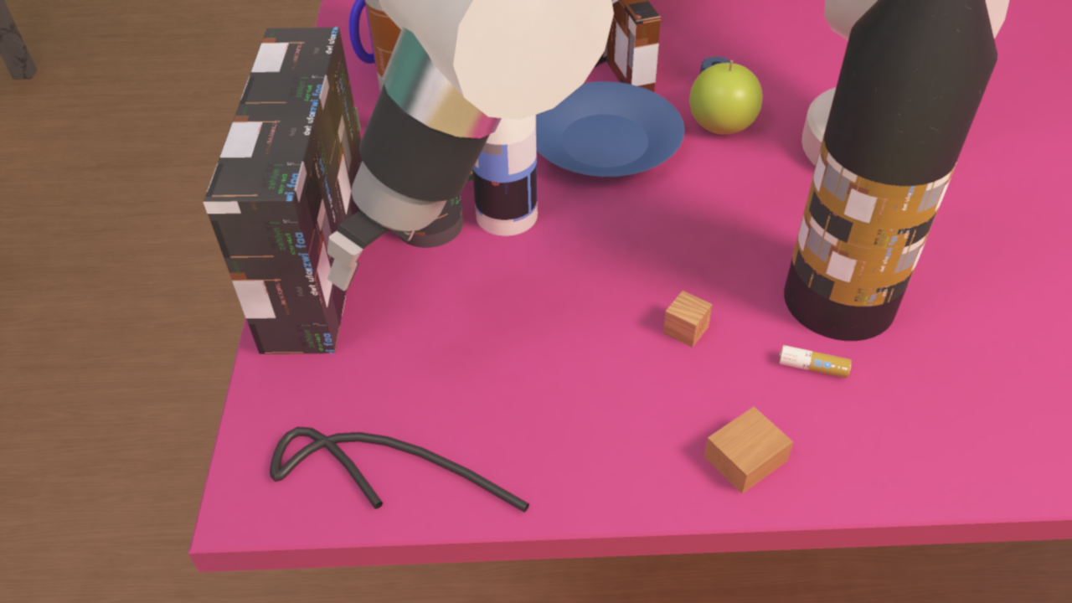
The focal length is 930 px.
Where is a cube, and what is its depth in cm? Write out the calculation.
Position in the image: (687, 318)
Endpoints: (676, 339), (697, 298)
Span in pixels = sqrt((697 - 676)^2 + (339 - 298)^2) = 46 px
Actual span: about 3.5 cm
Depth = focal length * actual span / span in pixels = 930 * 3.5 / 46 = 70.8 cm
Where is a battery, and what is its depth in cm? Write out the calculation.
Position in the image: (815, 361)
Endpoints: (779, 354), (849, 369)
Span in pixels = sqrt((849 - 779)^2 + (369 - 354)^2) = 72 px
Actual span: about 5.1 cm
Depth = focal length * actual span / span in pixels = 930 * 5.1 / 72 = 65.9 cm
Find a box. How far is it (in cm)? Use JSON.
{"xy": [634, 43], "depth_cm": 89.0}
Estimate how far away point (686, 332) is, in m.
0.709
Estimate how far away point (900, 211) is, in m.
0.620
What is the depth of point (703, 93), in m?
0.862
